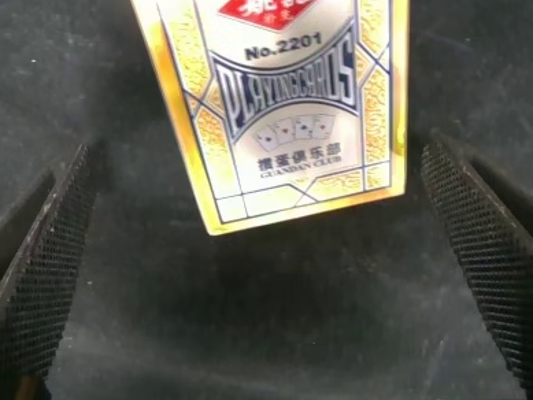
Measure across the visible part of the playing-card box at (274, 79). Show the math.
True size ≈ 6.0 cm
Edges: (158, 79), (406, 79)
Apparent size = 406 − 158 = 248 px
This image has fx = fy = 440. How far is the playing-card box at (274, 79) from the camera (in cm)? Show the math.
Depth = focal length × true size ÷ apparent size = 440 × 6.0 ÷ 248 = 10.6 cm
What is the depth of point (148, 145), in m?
0.13
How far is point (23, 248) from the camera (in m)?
0.08
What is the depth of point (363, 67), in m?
0.10
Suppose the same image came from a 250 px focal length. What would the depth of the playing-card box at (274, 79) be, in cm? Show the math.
Depth = focal length × true size ÷ apparent size = 250 × 6.0 ÷ 248 = 6.0 cm
